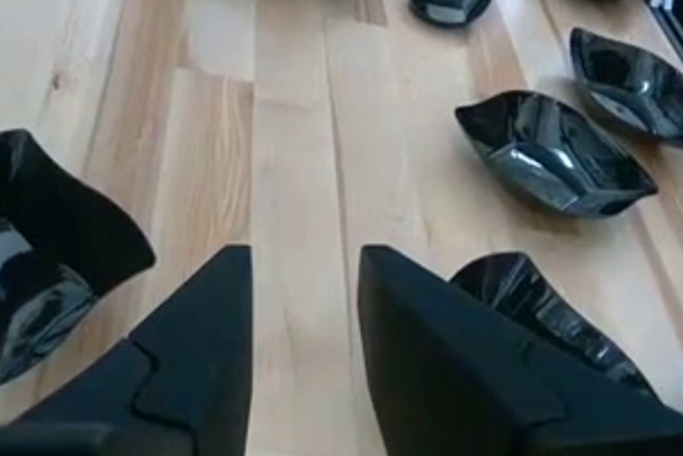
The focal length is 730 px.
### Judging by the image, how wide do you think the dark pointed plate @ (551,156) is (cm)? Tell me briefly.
About 8.7 centimeters.

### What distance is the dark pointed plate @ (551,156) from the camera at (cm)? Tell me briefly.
37.6 centimeters from the camera.

